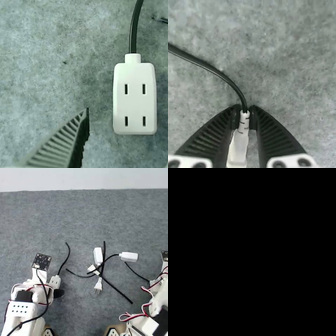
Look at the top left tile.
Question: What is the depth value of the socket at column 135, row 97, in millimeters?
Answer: The socket at column 135, row 97 sits about 114 millimeters away.

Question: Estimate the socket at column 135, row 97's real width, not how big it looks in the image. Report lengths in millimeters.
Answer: The socket at column 135, row 97: about 27 millimeters.

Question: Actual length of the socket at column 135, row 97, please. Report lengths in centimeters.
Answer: It's about 5.2 centimeters long.

